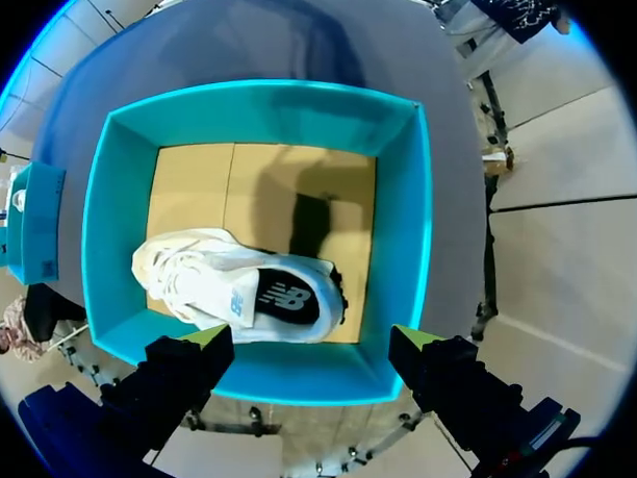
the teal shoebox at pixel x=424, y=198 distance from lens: 17.4 centimeters
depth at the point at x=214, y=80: 29.2 centimeters
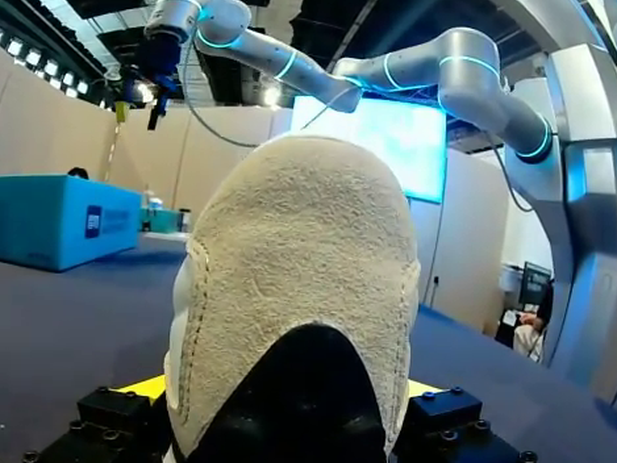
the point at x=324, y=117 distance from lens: 181.5 centimeters
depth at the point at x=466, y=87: 37.8 centimeters
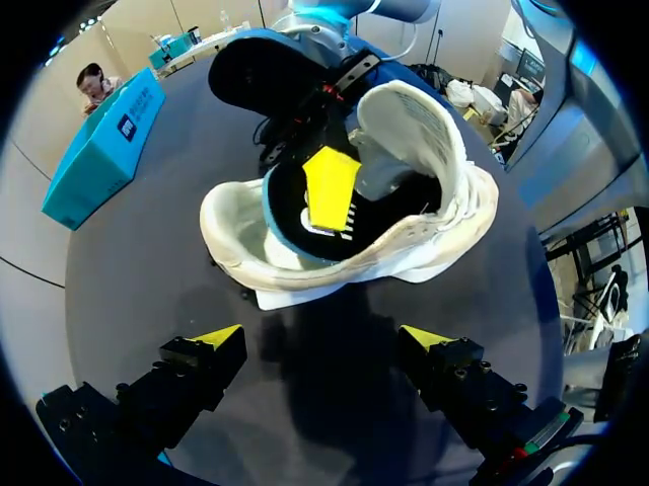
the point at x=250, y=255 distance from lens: 12.0 centimeters
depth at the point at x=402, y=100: 8.4 centimeters
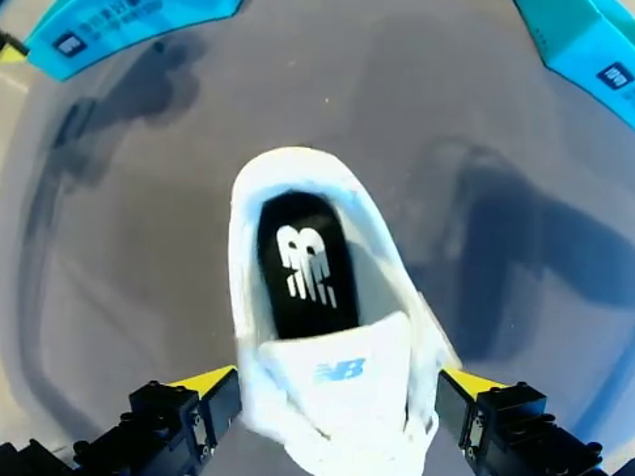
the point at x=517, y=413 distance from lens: 5.4 centimeters
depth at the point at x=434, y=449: 19.8 centimeters
